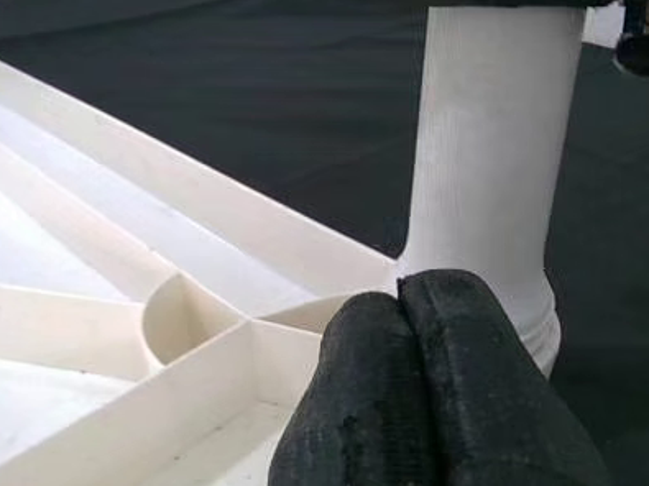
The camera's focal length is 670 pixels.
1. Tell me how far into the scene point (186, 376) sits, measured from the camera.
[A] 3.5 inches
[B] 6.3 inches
B
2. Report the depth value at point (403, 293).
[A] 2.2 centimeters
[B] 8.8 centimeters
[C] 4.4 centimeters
B
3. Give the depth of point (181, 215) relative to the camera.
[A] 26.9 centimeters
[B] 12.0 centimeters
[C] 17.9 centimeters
A
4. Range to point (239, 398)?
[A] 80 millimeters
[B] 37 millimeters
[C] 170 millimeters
C
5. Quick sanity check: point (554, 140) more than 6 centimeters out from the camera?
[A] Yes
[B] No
A
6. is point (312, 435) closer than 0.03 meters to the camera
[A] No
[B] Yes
A
